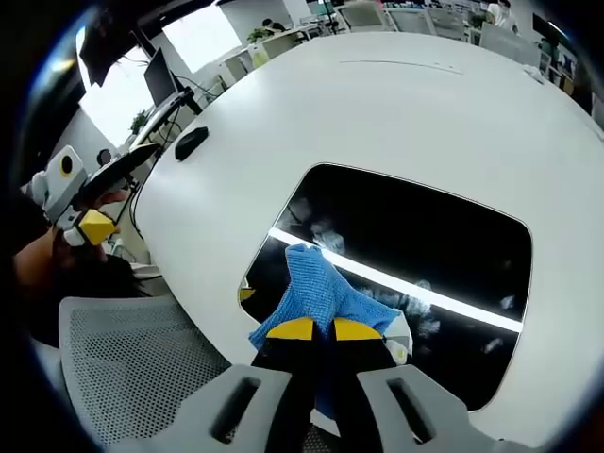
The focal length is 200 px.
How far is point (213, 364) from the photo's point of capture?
0.501ft

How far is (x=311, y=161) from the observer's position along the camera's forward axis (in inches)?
8.25

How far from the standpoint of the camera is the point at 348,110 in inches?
9.33

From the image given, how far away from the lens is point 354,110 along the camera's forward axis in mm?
233

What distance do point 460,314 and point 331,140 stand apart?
21.5cm

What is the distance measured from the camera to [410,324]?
0.356 feet

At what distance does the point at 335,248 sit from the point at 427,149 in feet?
0.462

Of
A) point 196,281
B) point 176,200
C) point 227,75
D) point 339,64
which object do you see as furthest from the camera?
point 227,75

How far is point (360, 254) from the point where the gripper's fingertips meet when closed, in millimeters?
46

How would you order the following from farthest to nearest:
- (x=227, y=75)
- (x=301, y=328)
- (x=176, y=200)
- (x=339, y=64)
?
(x=227, y=75) > (x=339, y=64) > (x=176, y=200) > (x=301, y=328)

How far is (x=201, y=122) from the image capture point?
18.86 inches

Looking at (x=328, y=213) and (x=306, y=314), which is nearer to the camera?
(x=306, y=314)

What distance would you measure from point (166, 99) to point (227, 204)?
2.375 feet

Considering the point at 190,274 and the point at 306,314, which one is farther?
the point at 190,274

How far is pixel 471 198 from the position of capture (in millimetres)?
130

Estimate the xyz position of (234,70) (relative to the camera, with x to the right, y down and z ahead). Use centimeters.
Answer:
(-161.6, -333.5, 295.3)

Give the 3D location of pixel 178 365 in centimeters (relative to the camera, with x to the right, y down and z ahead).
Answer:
(-13.3, 13.7, 12.9)

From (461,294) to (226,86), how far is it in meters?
4.905

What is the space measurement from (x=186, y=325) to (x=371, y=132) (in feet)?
1.021

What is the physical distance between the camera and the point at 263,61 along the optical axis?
2.423 m

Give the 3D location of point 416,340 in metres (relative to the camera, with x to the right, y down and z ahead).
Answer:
(0.069, 0.073, 0.102)

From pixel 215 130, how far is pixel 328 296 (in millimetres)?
442

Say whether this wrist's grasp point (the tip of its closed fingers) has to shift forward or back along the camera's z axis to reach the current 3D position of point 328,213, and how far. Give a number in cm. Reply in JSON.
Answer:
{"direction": "forward", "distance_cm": 4.0}

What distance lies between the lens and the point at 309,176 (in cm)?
19.6

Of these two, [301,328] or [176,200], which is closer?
[301,328]

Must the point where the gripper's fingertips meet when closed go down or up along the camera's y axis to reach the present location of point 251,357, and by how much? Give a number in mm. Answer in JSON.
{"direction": "down", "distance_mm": 52}

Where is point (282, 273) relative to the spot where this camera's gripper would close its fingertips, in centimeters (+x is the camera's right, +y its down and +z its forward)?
(-3.5, -1.9, 3.0)
